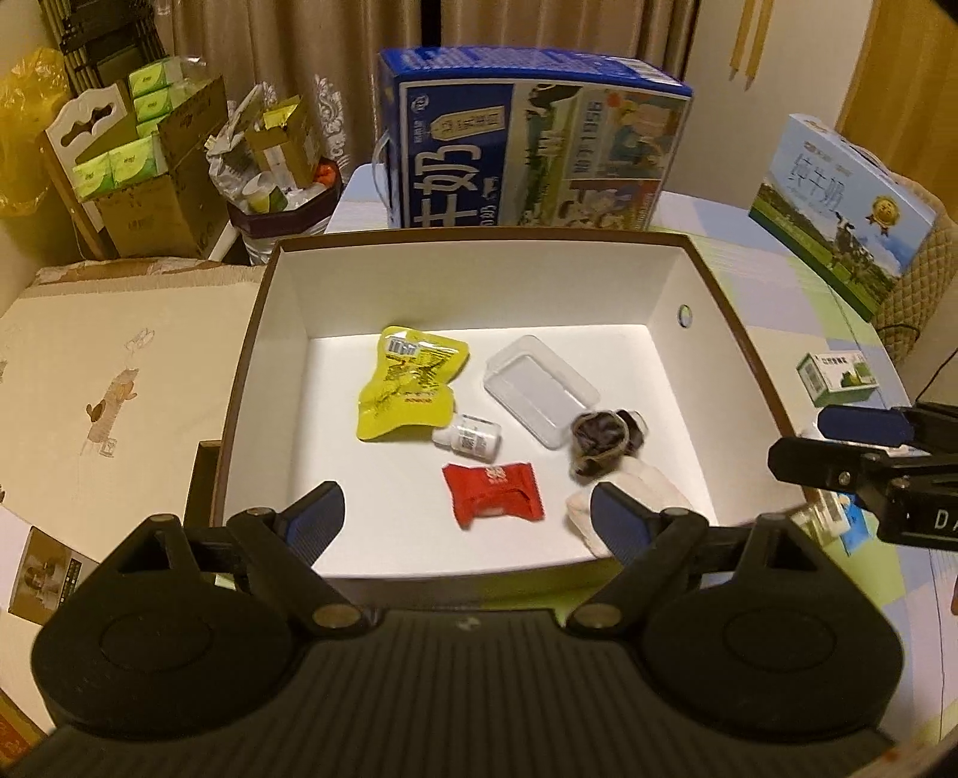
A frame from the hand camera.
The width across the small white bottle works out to 1.2 inches.
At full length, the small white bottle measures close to 1.7 inches.
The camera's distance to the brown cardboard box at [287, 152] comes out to 34.6 inches.
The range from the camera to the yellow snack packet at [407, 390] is 14.0 inches.
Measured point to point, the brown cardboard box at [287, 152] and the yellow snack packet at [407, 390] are 32.7 inches apart.
